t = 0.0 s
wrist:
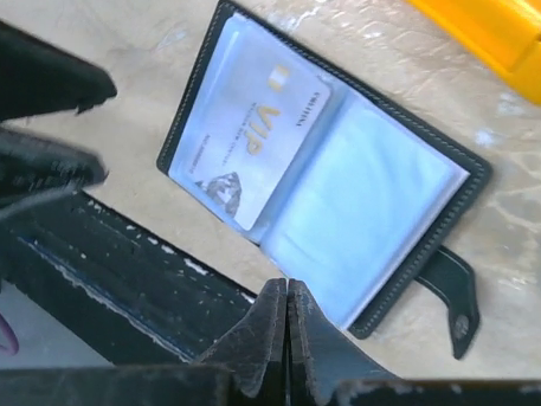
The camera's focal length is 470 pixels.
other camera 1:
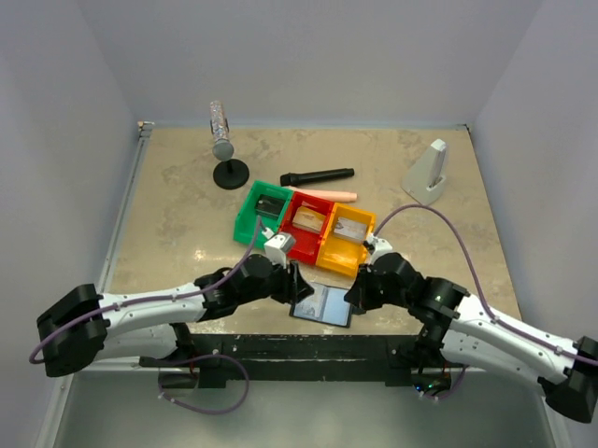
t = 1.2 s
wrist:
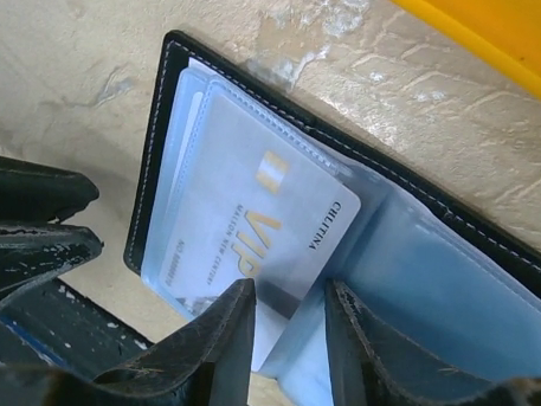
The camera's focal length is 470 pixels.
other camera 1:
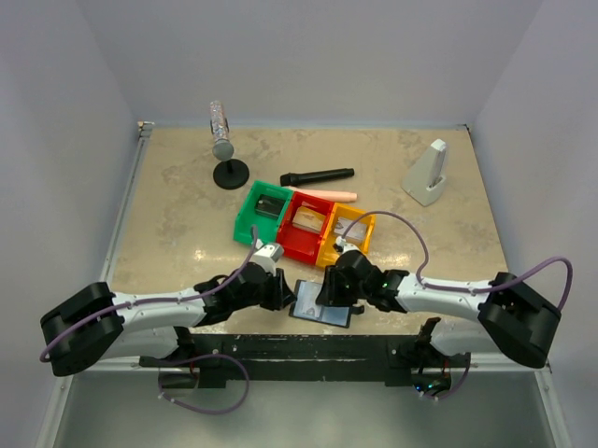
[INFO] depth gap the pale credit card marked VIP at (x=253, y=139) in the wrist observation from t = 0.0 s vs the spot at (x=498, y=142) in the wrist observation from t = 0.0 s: 0.051 metres.
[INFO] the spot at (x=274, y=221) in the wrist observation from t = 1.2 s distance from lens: 0.140 metres.
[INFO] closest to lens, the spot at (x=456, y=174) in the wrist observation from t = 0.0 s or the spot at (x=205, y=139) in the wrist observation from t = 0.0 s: The spot at (x=456, y=174) in the wrist observation from t = 0.0 s.
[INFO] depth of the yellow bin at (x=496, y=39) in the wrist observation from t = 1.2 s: 0.072 metres.
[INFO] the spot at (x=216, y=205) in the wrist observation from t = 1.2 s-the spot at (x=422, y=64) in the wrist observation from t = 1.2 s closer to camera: The spot at (x=422, y=64) in the wrist observation from t = 1.2 s.
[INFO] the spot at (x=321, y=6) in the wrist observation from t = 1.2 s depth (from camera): 0.124 metres.
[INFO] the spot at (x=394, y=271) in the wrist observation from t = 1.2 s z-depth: 0.127 metres.
